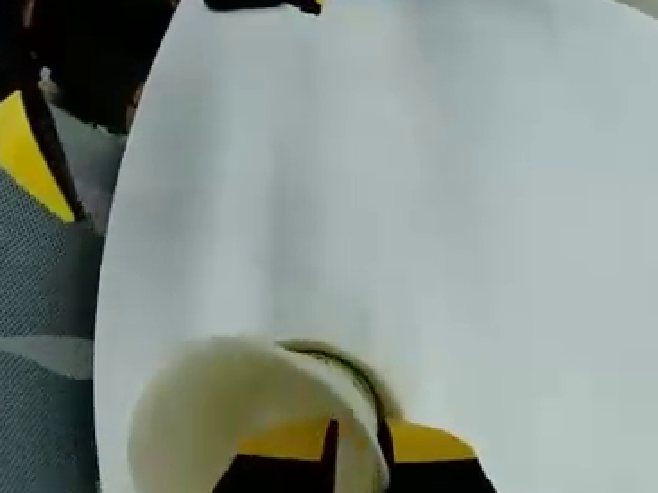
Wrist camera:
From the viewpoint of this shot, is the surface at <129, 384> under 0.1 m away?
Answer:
no
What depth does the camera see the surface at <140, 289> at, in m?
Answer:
0.25 m
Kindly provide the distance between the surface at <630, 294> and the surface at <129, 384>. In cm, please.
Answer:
38 cm
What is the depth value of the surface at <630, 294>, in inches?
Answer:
9 in
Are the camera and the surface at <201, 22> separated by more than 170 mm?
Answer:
yes
